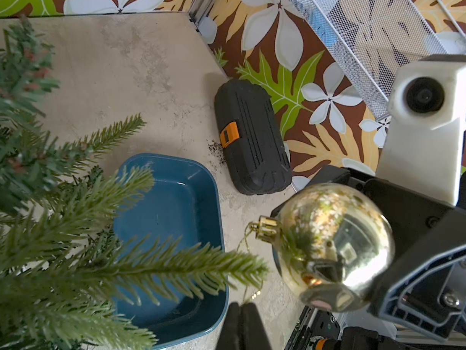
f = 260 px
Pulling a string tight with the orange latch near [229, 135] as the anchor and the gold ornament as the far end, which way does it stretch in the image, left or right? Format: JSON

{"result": "right"}

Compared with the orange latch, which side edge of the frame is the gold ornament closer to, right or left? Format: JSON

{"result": "right"}

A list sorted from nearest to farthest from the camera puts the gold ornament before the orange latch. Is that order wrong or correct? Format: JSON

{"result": "correct"}

